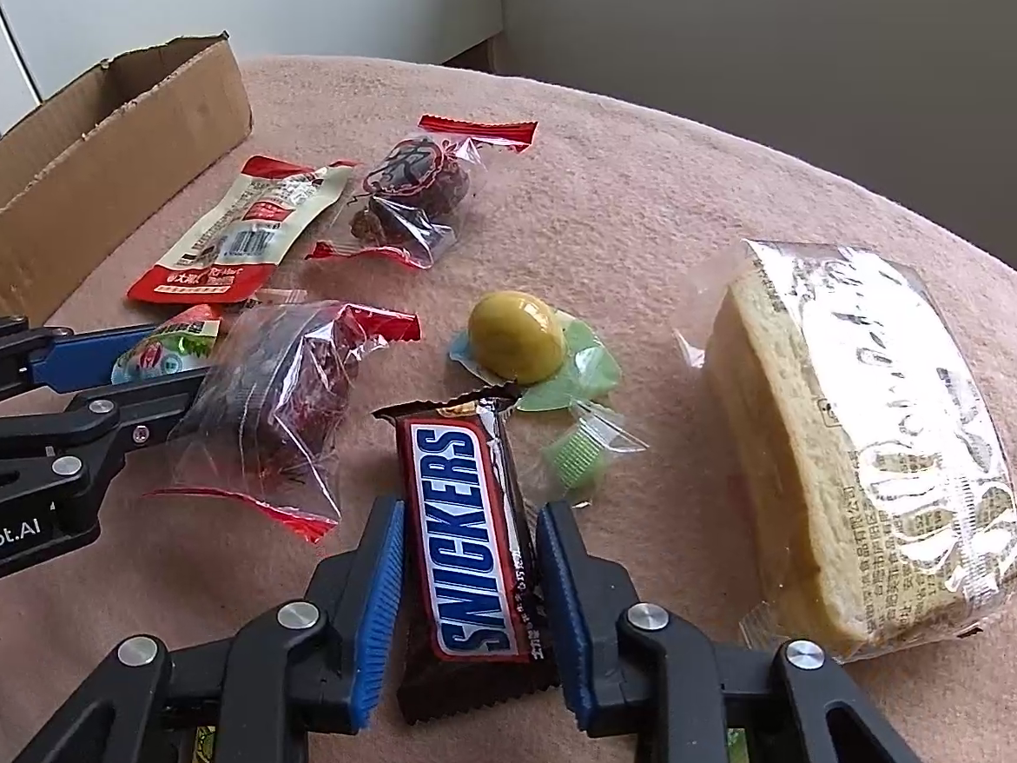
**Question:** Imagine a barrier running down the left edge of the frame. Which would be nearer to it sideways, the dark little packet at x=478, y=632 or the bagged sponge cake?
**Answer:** The dark little packet.

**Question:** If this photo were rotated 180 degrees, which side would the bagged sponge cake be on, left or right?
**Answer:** Left.

